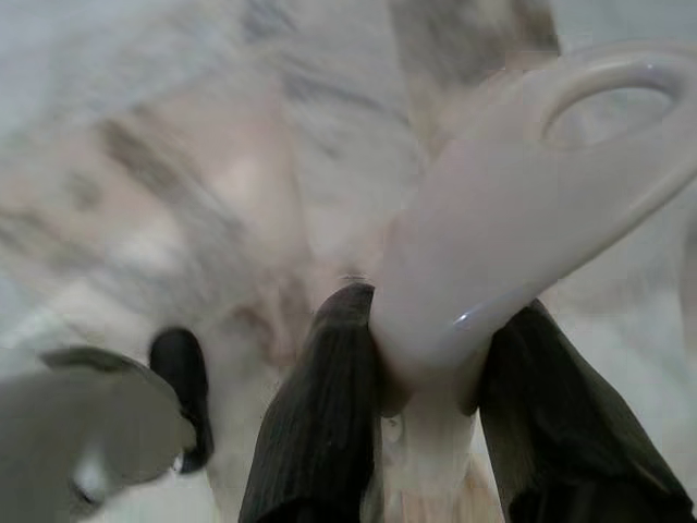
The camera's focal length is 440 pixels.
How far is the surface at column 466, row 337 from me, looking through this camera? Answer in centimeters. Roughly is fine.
6

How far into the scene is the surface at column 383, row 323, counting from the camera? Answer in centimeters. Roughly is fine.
7

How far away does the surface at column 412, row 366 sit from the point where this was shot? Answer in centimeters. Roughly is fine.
7

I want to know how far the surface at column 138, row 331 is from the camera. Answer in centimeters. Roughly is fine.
63

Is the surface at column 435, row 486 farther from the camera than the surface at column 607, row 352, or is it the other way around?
surface at column 607, row 352

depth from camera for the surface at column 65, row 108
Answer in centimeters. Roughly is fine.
61

